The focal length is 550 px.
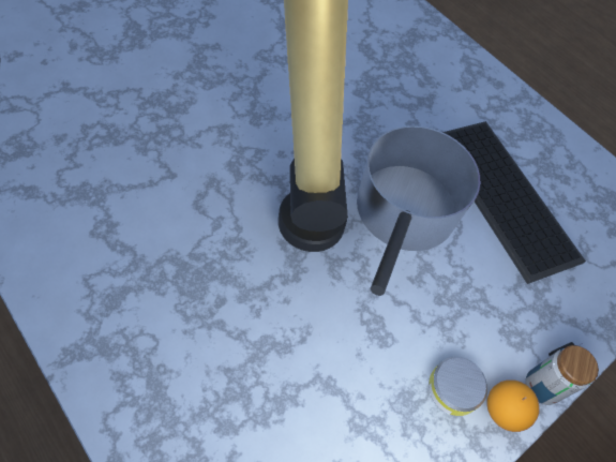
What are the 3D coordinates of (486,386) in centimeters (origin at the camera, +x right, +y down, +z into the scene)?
(27.5, 23.9, 84.7)

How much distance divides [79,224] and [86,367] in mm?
254

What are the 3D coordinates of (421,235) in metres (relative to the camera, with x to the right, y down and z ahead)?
(0.196, 0.007, 0.949)

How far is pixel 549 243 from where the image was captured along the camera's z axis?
3.341 feet

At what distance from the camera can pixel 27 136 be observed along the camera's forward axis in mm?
1038

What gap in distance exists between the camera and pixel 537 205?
3.488 ft

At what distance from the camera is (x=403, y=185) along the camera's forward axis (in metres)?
1.069

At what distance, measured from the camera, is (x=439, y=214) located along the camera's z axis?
3.419 feet

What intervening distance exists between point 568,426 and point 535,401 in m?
0.932

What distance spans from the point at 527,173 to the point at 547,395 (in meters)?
0.475

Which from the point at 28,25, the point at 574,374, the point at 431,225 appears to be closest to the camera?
the point at 574,374

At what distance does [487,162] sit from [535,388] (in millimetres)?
459

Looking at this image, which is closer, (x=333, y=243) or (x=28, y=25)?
(x=333, y=243)

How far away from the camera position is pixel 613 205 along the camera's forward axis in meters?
1.106

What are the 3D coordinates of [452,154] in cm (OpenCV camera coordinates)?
(26.8, -14.1, 101.8)

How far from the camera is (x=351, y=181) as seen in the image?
106.6cm

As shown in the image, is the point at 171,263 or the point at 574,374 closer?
the point at 574,374

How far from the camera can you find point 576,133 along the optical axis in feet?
3.944

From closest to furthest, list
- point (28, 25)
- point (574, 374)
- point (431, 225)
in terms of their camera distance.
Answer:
point (574, 374) < point (431, 225) < point (28, 25)

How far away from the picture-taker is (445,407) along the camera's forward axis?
32.97 inches

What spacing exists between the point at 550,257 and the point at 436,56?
1.821ft

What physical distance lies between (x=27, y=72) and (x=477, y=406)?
1048 millimetres
